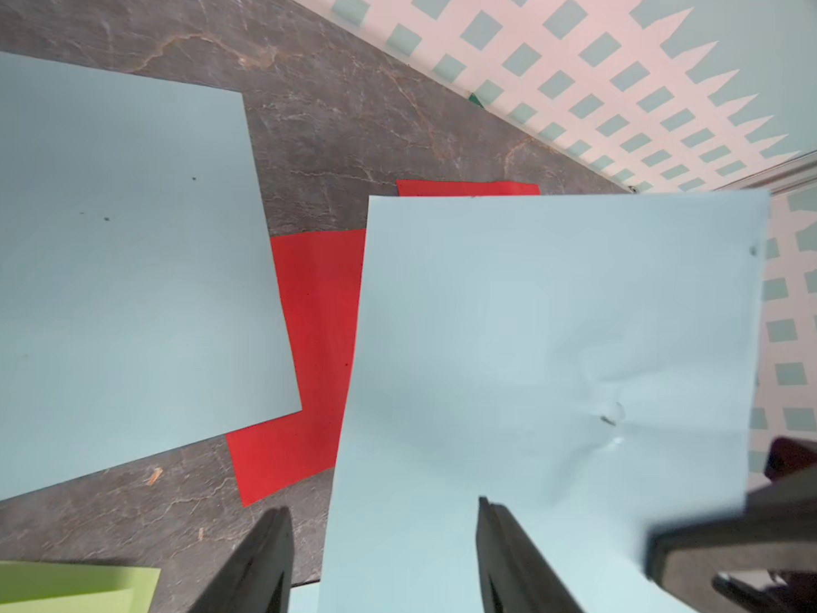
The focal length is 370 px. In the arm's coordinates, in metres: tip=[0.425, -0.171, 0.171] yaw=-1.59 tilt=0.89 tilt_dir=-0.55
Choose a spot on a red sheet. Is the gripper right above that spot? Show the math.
Red sheet: pixel (282, 450)
Spot straight below the gripper: (242, 475)
Gap right in the image ≈ 0.023 m
Gap up in the image ≈ 0.012 m
Image right, in the arm's axes = (cos(yaw), sin(yaw)) = (cos(-1.59), sin(-1.59)) = (-0.019, -1.000)
Image up, in the arm's axes = (-sin(yaw), cos(yaw)) = (1.000, -0.019)
Move = gap right × image right + gap up × image up = 0.023 × (-0.019, -1.000) + 0.012 × (1.000, -0.019) = (0.012, -0.023) m
Goal = tip + move = (0.425, -0.171) + (0.012, -0.023) = (0.437, -0.194) m
Length of the move = √(0.012² + (-0.023)²) = 0.026 m
Lined up (within 0.02 m)? 0.026 ≥ 0.02, so no
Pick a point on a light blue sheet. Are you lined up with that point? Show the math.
Light blue sheet: pixel (539, 310)
Spot straight below the gripper: (242, 475)
Gap right in the image ≈ 0.064 m
Gap up in the image ≈ 0.062 m
Image right, in the arm's axes = (cos(yaw), sin(yaw)) = (cos(-1.59), sin(-1.59)) = (-0.019, -1.000)
Image up, in the arm's axes = (-sin(yaw), cos(yaw)) = (1.000, -0.019)
Move = gap right × image right + gap up × image up = 0.064 × (-0.019, -1.000) + 0.062 × (1.000, -0.019) = (0.061, -0.065) m
Goal = tip + move = (0.425, -0.171) + (0.061, -0.065) = (0.486, -0.236) m
Length of the move = √(0.061² + (-0.065)²) = 0.089 m
Lined up (within 0.02 m)? 0.089 ≥ 0.02, so no
